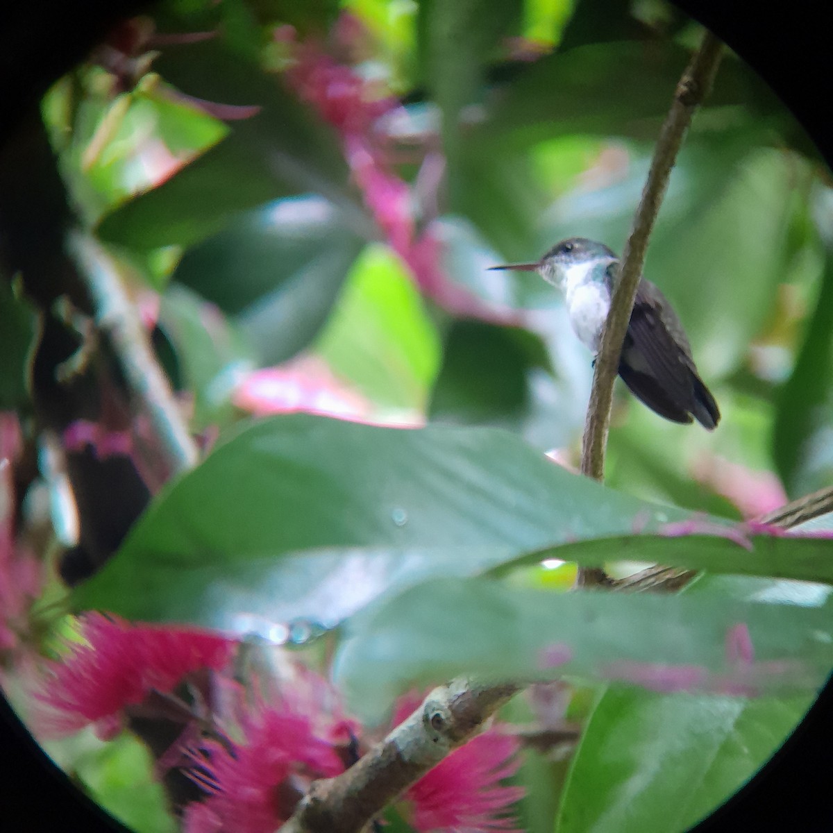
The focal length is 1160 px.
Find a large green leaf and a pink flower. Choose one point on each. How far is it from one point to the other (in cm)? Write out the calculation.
Large green leaf: at (236, 157), depth ≈ 46.0 cm
Pink flower: at (121, 671), depth ≈ 37.1 cm
Gap in the image plane ≈ 18.6 cm
Depth gap = 46.0 - 37.1 = 8.9 cm
Total distance = sqrt(gap in the image plane^2 + depth gap^2) = sqrt(18.6^2 + 8.9^2) = 20.6 cm
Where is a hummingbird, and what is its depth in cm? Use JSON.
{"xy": [643, 337], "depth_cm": 37.4}
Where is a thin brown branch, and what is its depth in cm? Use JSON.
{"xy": [636, 261], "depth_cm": 35.2}
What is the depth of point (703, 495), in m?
0.447
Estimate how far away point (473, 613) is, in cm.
26.5
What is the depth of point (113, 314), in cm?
48.5
